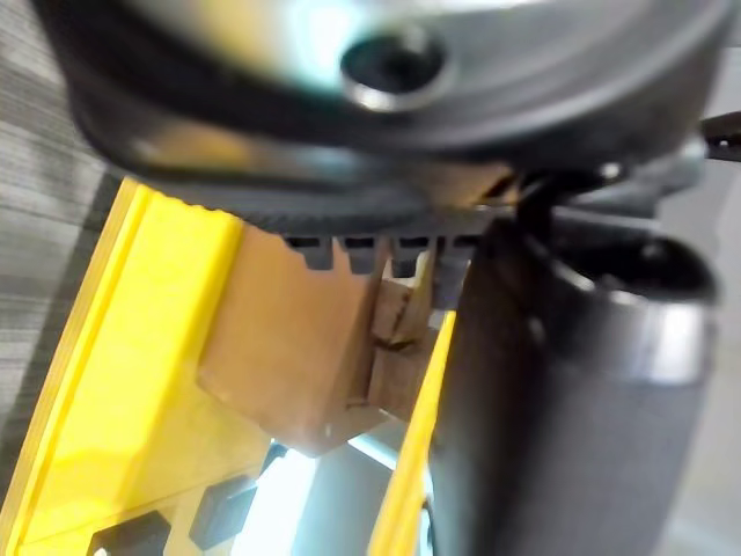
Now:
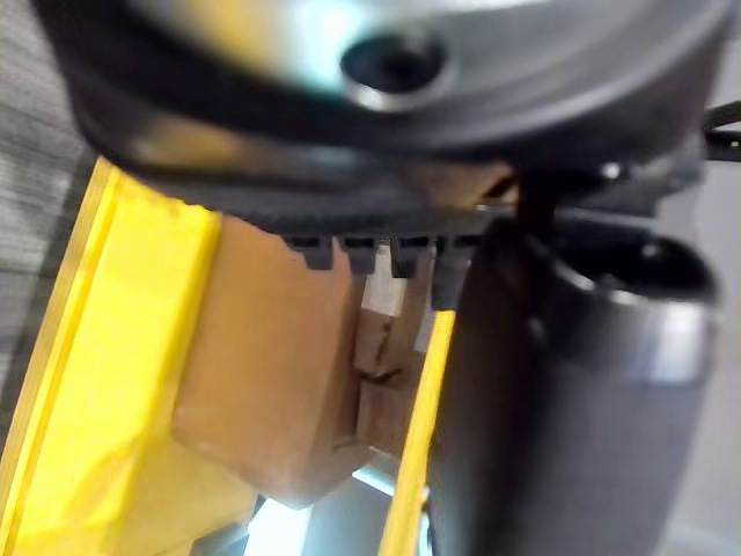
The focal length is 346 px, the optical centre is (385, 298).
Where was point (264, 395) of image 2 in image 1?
[285, 354]
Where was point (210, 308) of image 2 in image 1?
[239, 270]
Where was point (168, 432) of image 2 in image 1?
[193, 381]
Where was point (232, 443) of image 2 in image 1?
[252, 395]
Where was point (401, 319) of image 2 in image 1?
[418, 293]
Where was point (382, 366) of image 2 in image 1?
[398, 335]
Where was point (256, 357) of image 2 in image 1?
[280, 318]
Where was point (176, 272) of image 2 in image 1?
[211, 234]
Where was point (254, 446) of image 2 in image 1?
[272, 399]
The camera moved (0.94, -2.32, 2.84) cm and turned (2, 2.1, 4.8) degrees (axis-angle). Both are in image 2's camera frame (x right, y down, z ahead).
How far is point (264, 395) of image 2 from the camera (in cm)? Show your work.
Same point in image 1: (285, 354)
Lens distortion: small
With the camera's turn undone = (285, 354) rotated by (-2, -2.1, -4.8) degrees = (276, 376)
Shift in y = 376 - 395 = -19 px
Pixels from centre = 376 - 298 = 78 px
Depth = (focal length * move down - pixels from centre * move ahead) / shift = (346 * (-2.32) - 78 * 2.84) / (-19) = (-802.72 - 221.52) / (-19) = -1024.24 / (-19) = 53.9 cm
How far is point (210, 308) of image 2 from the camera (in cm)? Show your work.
Same point in image 1: (239, 270)
Lens distortion: small
With the camera's turn undone = (239, 270) rotated by (-2, -2.1, -4.8) degrees = (223, 295)
Shift in x = 223 - 210 = 13 px
Pixels from centre = 223 - 385 = -162 px
Depth = (focal length * move right - pixels from centre * move ahead) / shift = (346 * 0.94 - (-162) * 2.84) / 13 = (325.24 - (-460.08)) / 13 = 785.32 / 13 = 60.4 cm
